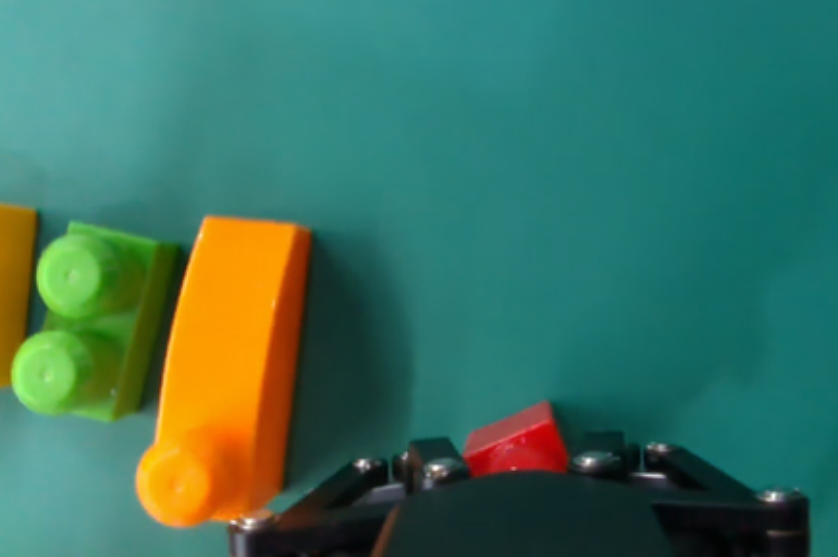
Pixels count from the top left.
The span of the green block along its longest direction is 6 cm.
